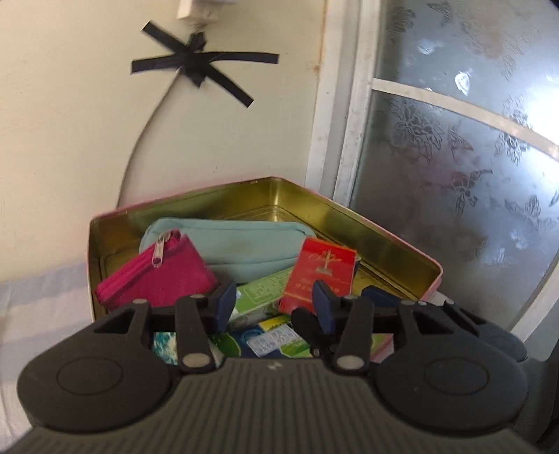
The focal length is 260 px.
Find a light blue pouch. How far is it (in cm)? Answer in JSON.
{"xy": [238, 244], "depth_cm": 30.5}
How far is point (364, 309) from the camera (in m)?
0.088
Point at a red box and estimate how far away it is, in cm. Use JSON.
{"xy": [321, 269], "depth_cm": 22.4}
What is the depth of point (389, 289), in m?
0.284
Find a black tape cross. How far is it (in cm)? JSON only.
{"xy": [196, 66], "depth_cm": 28.9}
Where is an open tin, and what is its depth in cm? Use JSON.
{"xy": [372, 240], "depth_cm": 30.0}
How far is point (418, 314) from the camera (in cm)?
8.2
